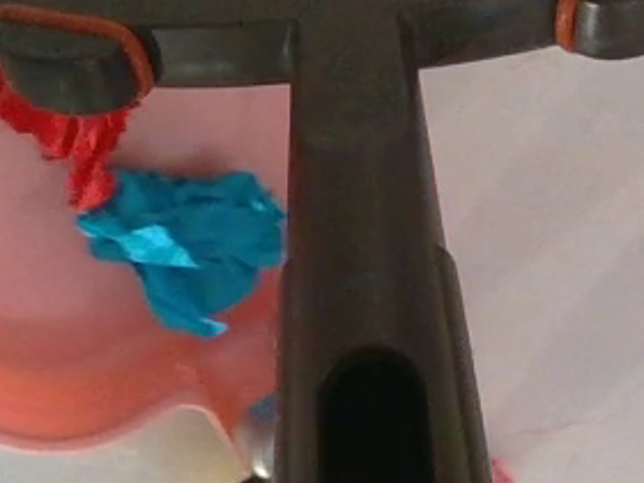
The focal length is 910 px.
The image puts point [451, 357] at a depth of 10.6 cm.
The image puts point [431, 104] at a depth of 28.4 cm.
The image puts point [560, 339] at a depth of 34.2 cm.
